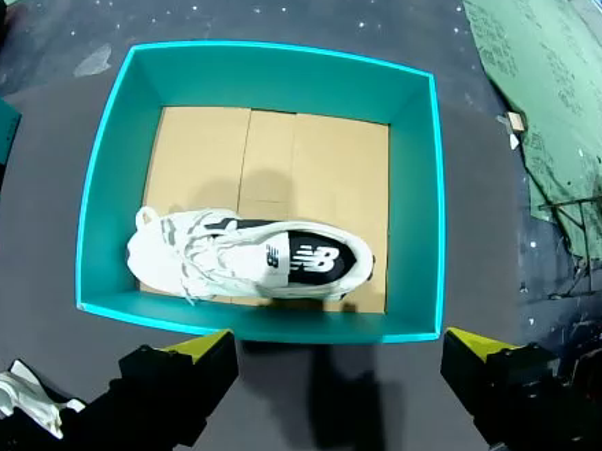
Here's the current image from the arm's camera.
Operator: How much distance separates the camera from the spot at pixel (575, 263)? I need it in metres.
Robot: Around 1.324 m.
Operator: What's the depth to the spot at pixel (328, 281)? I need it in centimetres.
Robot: The depth is 33.2 cm.
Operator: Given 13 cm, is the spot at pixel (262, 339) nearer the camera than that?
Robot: No.
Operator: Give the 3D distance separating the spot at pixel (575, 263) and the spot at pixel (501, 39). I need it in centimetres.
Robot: 180.6 cm or so.
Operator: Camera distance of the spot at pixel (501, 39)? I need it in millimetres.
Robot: The depth is 1513 mm.
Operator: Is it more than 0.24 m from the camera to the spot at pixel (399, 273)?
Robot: Yes.
